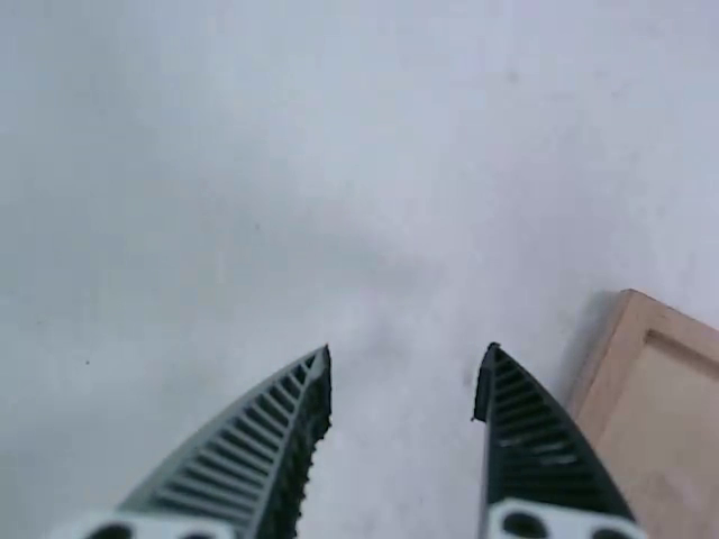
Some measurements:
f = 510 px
### Check whether the distance from the camera to the table seen at column 225, row 168 exceeds 400 millimetres. Yes or no?
No.

### Which sits further from the lens, the spot at column 519, row 521 or the spot at column 284, row 437?
The spot at column 284, row 437.

### Judge whether the spot at column 130, row 161 lies more than 330 millimetres away from the camera. Yes or no?
No.

### I need to know: is the spot at column 464, row 136 nearer the camera than the spot at column 228, row 414 is? Yes or no?
No.

### Give me the depth of the spot at column 206, row 390.
About 160 millimetres.

### Can you tell if the spot at column 547, row 407 is more than 52 millimetres away from the camera? Yes or no?
Yes.

